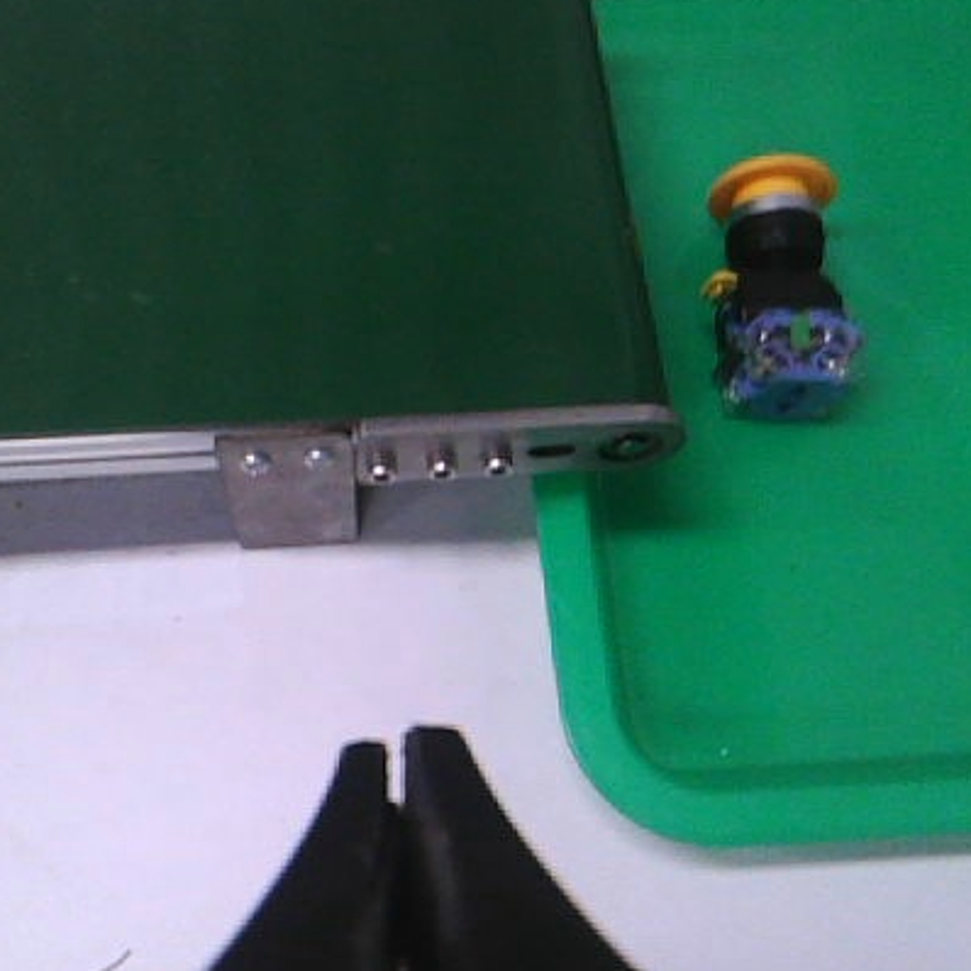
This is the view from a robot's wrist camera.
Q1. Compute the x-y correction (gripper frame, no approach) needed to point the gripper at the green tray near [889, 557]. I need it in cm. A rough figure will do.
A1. 14 to the right; 7 down

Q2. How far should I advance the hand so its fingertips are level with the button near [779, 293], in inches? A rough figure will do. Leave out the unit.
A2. 10

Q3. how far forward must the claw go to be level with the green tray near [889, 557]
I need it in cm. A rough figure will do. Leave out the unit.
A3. 22

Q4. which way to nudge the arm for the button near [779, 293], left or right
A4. right

